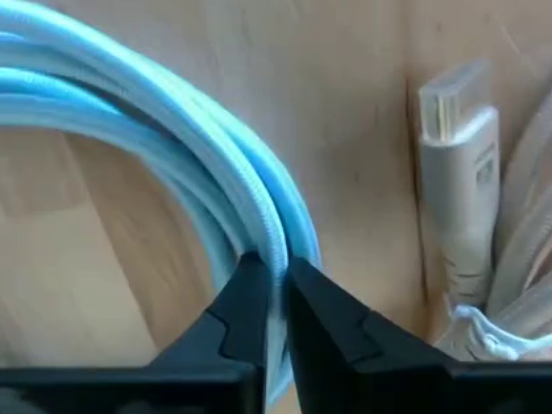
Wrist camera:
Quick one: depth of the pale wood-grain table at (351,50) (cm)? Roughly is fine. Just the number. 9
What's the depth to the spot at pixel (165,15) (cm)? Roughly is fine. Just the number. 9
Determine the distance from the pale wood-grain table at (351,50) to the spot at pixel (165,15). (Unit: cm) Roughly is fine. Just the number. 4
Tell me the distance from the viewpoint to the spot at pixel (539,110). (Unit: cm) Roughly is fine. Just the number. 10
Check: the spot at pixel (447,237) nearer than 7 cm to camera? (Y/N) N
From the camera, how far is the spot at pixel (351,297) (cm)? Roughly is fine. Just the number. 8
